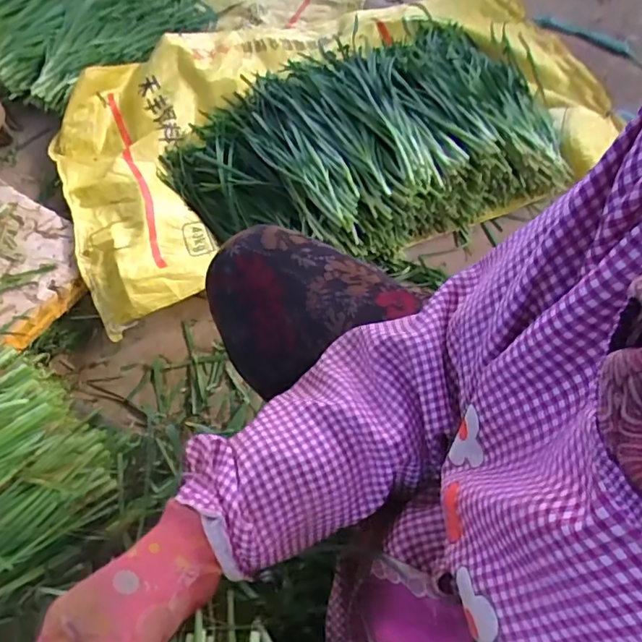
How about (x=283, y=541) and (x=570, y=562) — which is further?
(x=283, y=541)

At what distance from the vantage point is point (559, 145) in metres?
0.905

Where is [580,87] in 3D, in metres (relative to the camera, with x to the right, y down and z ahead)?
(0.492, -0.443, 1.015)

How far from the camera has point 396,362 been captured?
1.235ft

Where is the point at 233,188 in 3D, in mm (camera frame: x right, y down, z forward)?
(-142, -216, 872)

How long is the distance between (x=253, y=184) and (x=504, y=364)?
0.663 m

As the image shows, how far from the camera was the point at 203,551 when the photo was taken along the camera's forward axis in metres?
0.316

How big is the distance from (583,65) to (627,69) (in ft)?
0.279

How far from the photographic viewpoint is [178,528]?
317 mm

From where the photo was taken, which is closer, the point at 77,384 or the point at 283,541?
the point at 283,541

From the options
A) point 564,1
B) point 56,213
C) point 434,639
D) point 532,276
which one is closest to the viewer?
point 532,276

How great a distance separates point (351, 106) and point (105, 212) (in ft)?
1.406

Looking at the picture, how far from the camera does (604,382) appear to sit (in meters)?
0.169

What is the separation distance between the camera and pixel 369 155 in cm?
76.6

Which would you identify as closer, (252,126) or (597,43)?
(252,126)

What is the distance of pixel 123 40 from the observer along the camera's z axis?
1041mm

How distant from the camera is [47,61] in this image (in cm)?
97.6

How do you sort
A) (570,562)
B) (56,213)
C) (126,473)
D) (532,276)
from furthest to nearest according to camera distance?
(56,213) > (126,473) > (532,276) > (570,562)

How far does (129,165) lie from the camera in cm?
90.8

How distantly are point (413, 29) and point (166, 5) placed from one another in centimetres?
51.1

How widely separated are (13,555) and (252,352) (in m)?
0.285

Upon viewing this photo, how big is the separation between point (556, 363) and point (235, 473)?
0.649 ft

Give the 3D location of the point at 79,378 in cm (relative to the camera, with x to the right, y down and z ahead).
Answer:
(-36.2, 8.6, 80.6)
